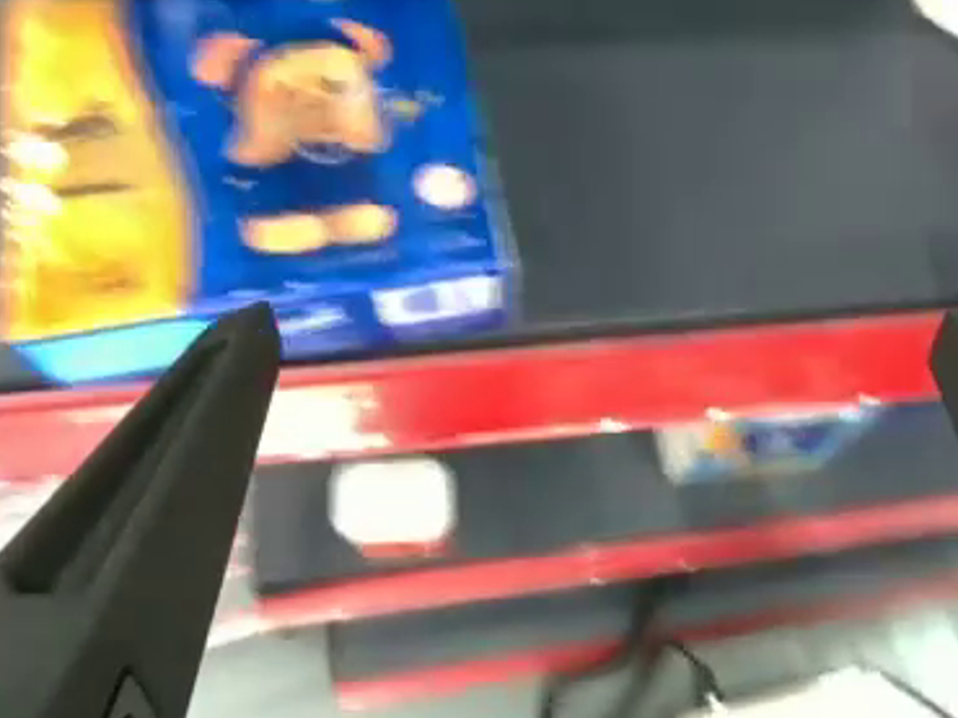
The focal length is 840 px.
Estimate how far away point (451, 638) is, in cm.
105.6
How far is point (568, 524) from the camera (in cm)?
71.0
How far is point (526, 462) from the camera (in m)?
0.72
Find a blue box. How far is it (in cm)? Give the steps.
Pixel: (247, 164)
Edge pixels: (1, 189), (480, 143)
Apparent span = √((480 − 1)² + (189 − 143)²) = 481 px
Physical span ≈ 15.5 cm
Distance = focal length × physical span / apparent span = 840 × 15.5 / 481 = 27.1 cm
